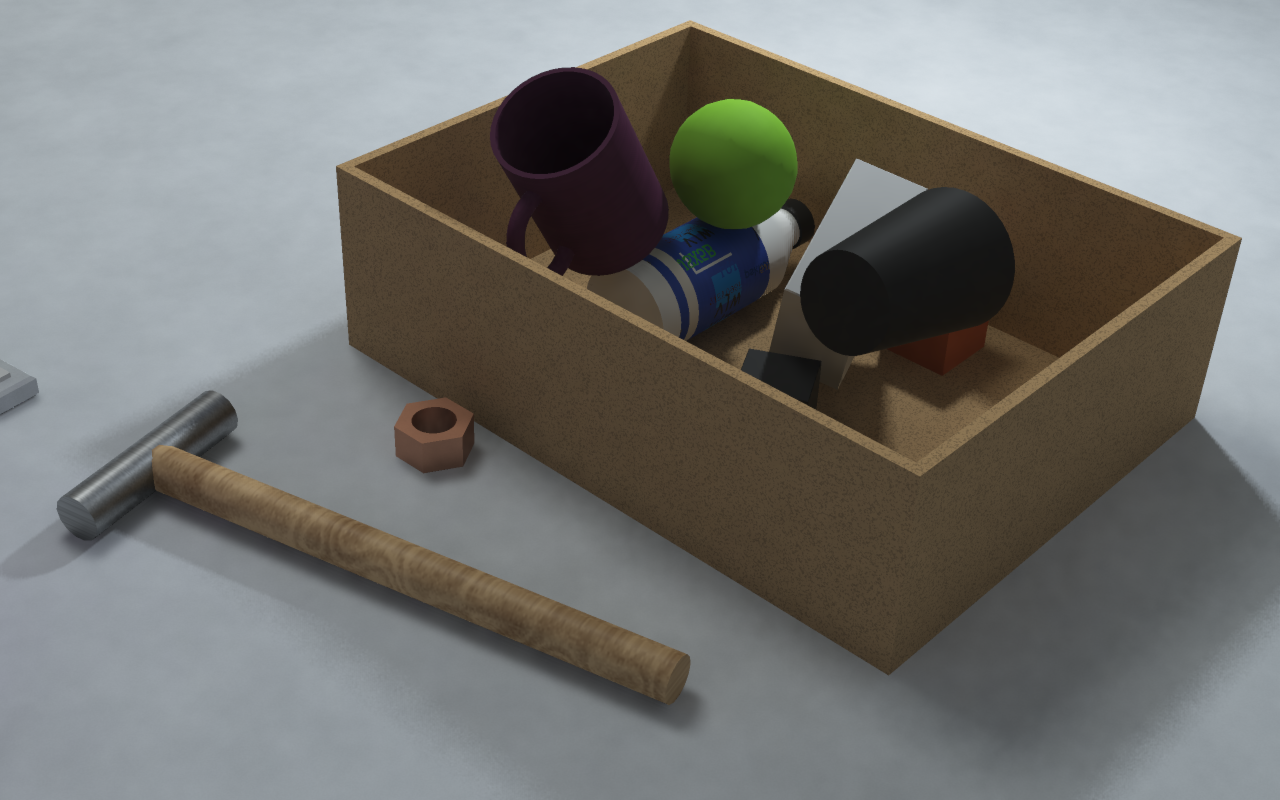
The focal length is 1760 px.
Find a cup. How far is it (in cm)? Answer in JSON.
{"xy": [911, 275], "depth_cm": 86.3}
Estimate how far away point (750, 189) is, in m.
1.010
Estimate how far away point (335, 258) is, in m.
1.140
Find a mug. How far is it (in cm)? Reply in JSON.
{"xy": [590, 196], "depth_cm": 95.3}
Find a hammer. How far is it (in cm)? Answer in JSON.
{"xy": [358, 549], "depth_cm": 87.1}
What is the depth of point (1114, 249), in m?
1.008
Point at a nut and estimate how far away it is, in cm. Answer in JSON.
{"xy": [434, 435], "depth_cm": 95.2}
